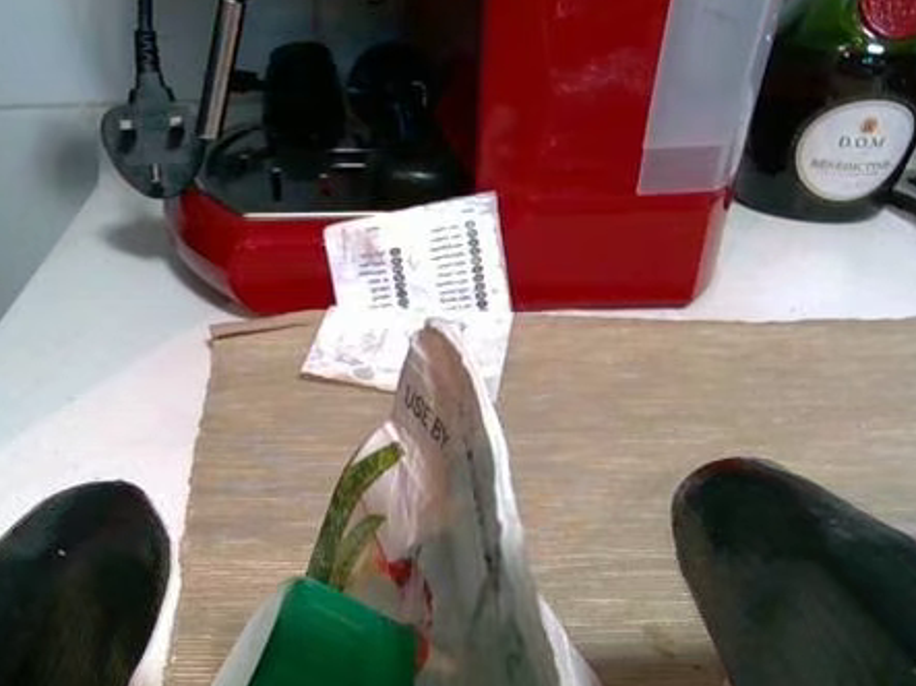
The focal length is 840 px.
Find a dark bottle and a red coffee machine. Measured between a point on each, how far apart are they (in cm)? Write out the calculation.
Dark bottle: pixel (869, 50), depth ≈ 41.7 cm
Red coffee machine: pixel (584, 85), depth ≈ 32.1 cm
Difference across the image ≈ 18.0 cm
Depth difference = 41.7 - 32.1 = 9.6 cm
Total distance = √(difference across the image² + depth difference²) = √(18.0² + 9.6²) = 20.4 cm
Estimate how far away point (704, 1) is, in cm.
31.0
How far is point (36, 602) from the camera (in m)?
0.070
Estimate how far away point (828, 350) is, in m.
0.334
